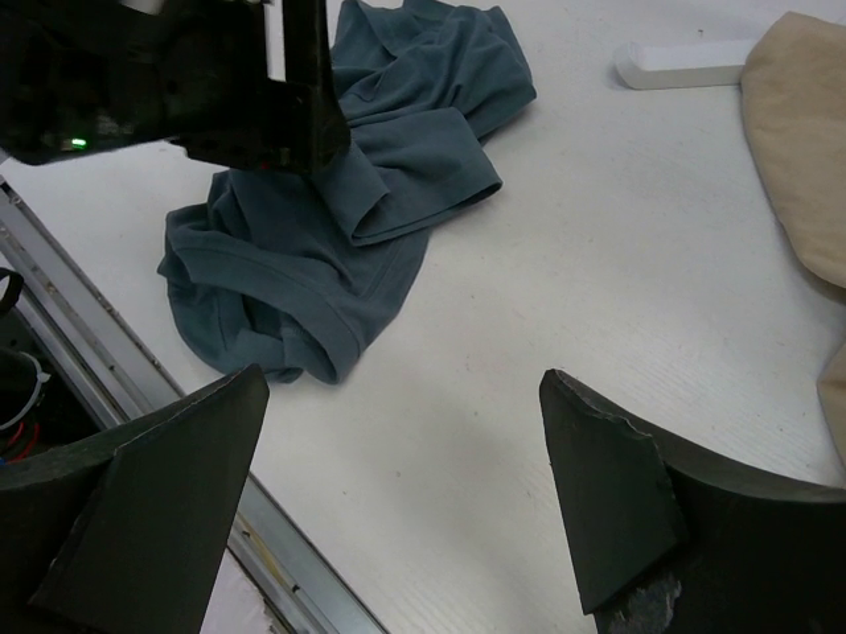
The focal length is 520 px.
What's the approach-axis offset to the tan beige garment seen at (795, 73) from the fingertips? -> 31.9 cm
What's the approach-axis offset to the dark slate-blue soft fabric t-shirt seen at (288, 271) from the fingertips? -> 18.0 cm
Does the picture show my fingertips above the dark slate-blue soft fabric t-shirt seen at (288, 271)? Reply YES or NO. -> NO
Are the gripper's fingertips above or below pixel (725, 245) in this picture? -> below
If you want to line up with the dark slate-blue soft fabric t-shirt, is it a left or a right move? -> left
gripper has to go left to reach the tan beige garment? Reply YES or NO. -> NO
